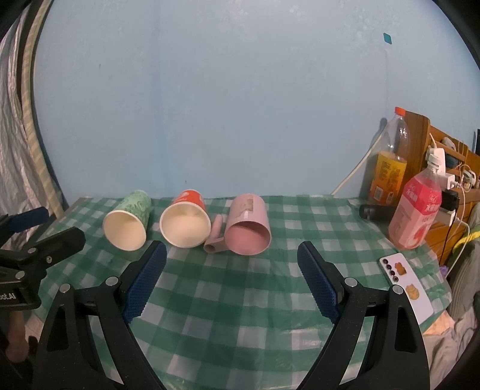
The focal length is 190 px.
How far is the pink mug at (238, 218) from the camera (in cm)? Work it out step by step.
Actual size ~ 10.6 cm
Opposite edges: (236, 253), (240, 195)
Size in the image = sqrt((240 - 236)**2 + (253 - 195)**2) = 58 px
Depth = focal length * actual size / size in the image = 190 * 10.6 / 58 = 34.7 cm
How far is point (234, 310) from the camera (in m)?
0.213
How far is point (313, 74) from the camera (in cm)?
31.2
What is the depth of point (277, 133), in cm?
38.7
